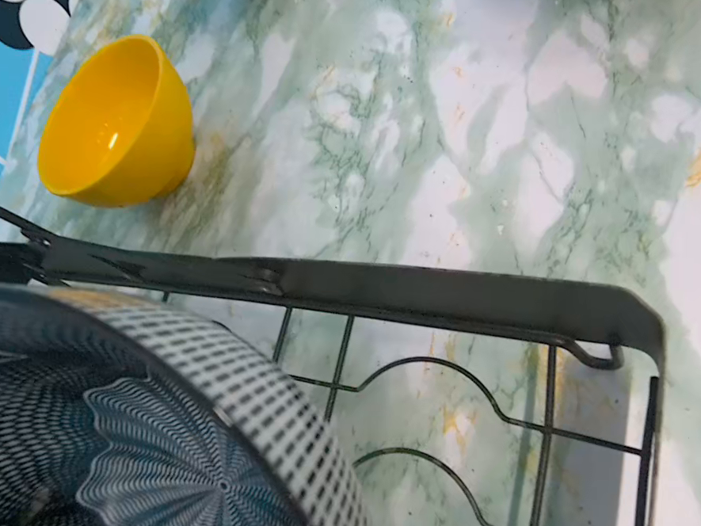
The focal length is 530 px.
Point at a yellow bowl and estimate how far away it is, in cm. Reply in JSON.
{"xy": [140, 140], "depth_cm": 30.9}
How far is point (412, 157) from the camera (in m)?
0.28
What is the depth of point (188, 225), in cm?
34.8
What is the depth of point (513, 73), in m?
0.27
